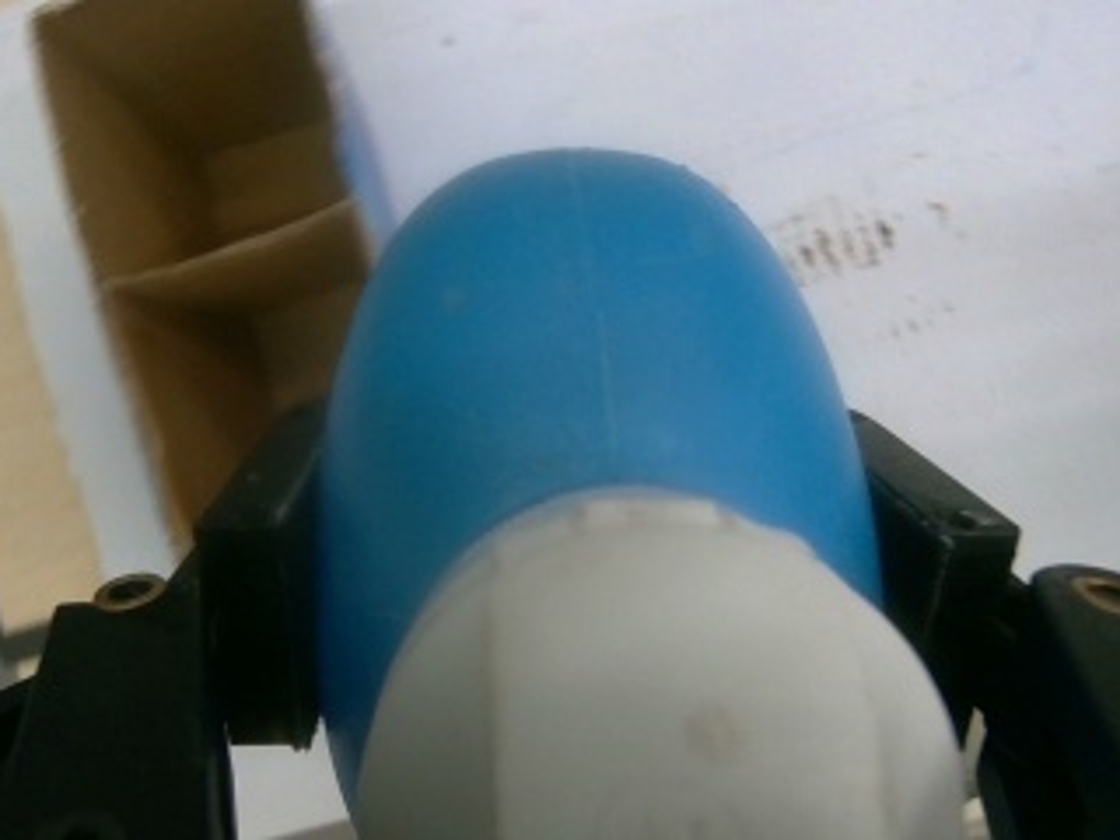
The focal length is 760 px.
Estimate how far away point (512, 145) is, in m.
0.426
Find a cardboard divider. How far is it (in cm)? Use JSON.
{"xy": [187, 96], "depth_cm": 35.3}
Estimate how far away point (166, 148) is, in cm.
37.2
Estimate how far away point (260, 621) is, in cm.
7.5
